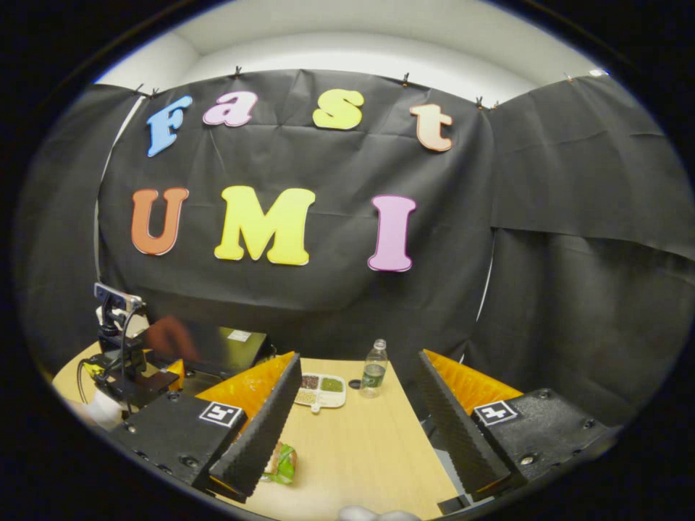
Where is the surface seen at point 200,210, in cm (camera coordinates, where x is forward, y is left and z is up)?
(73.3, 55.8, 21.8)

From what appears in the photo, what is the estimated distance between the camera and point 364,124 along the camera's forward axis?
2.593ft

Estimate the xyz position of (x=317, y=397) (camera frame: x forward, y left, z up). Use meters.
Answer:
(0.540, 0.087, -0.432)

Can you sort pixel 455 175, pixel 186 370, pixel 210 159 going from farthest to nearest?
pixel 455 175 → pixel 210 159 → pixel 186 370

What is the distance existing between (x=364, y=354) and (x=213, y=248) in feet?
2.45

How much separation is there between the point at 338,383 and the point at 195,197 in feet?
2.94

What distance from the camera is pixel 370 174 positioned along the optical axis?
2.645ft

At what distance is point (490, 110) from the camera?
789 millimetres

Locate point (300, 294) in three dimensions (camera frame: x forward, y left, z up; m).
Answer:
(0.823, 0.169, -0.137)

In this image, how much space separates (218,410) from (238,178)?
0.88m

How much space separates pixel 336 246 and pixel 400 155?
1.551 feet

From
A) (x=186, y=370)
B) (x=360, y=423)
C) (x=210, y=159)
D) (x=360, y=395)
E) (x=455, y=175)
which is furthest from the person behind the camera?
(x=455, y=175)

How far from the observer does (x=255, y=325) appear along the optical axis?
811 millimetres

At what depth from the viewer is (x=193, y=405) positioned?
0.195 ft

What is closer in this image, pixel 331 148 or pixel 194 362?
pixel 194 362

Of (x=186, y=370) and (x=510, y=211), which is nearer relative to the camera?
(x=186, y=370)

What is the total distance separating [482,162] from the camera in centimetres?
82.3

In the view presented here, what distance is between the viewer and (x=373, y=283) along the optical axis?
0.84 meters

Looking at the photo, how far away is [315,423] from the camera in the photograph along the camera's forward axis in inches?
17.46

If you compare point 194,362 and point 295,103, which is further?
point 295,103

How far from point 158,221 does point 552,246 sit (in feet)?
4.85

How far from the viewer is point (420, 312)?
87.4 centimetres

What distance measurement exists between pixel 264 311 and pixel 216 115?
3.142ft
